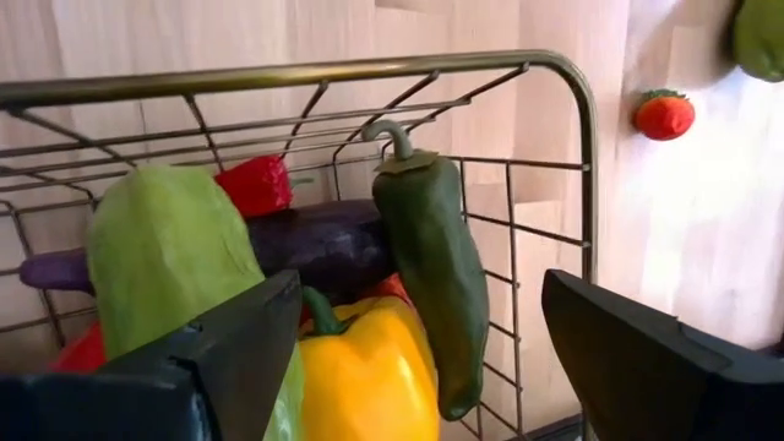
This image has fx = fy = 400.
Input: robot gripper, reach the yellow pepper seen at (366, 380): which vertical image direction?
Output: down
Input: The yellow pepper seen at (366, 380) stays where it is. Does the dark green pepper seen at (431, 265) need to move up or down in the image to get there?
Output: down
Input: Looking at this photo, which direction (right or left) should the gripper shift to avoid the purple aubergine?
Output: right
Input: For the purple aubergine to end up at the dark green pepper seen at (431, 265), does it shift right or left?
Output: right
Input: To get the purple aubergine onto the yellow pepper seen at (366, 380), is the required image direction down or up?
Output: down
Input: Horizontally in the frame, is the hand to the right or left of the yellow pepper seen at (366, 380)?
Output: right
